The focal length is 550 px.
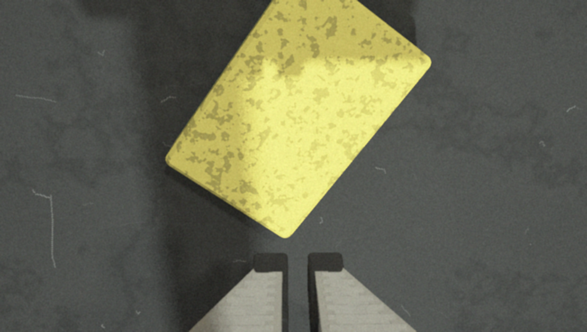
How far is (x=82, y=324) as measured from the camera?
0.303 meters

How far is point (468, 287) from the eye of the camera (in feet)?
0.968

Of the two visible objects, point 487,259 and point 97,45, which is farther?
point 487,259

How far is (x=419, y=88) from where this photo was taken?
255 millimetres

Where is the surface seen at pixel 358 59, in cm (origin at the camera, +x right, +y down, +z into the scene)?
(2.6, -4.3, 22.2)

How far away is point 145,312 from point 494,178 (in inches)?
7.70

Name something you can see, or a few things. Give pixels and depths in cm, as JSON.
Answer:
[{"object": "sponge", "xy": [296, 108], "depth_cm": 22.9}]

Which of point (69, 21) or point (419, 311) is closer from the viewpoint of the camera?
point (69, 21)

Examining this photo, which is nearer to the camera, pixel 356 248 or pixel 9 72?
pixel 9 72

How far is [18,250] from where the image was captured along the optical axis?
0.286 meters

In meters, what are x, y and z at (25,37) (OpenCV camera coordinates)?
(-0.119, -0.057, 0.246)

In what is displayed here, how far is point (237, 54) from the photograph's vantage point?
222 millimetres

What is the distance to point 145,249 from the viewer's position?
0.286 m

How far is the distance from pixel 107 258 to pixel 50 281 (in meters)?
0.035

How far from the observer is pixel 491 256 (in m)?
0.288

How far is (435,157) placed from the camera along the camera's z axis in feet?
0.878

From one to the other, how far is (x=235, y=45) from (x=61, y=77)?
0.081 metres

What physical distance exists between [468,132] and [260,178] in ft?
0.335
